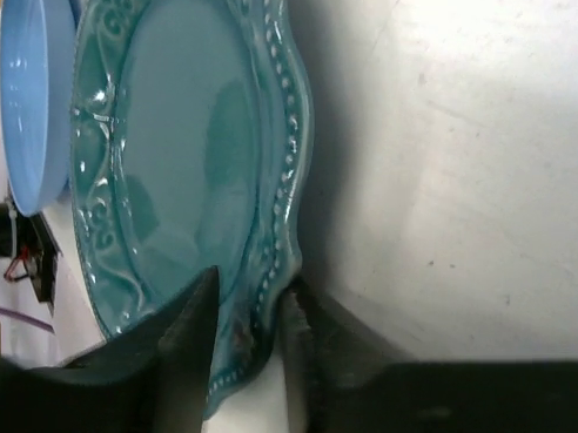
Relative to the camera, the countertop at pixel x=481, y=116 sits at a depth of 9.8 cm.
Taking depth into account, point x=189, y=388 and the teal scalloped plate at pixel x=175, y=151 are 10.9 cm apart.
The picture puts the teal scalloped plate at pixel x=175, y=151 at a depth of 18.9 cm.
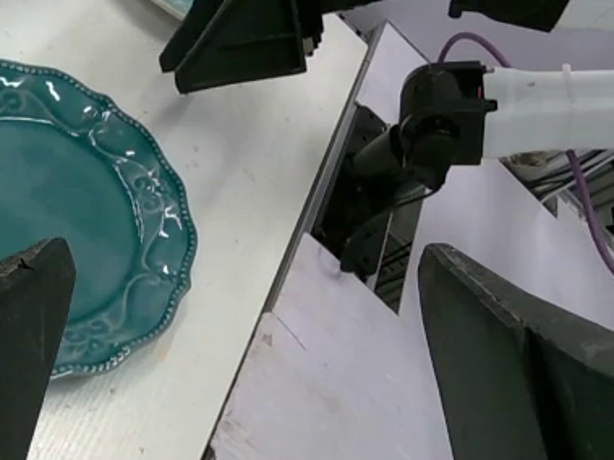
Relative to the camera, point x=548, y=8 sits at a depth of 38.9 cm.
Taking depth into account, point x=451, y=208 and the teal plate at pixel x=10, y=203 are 49.1 cm apart.
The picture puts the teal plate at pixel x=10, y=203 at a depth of 36.8 cm.
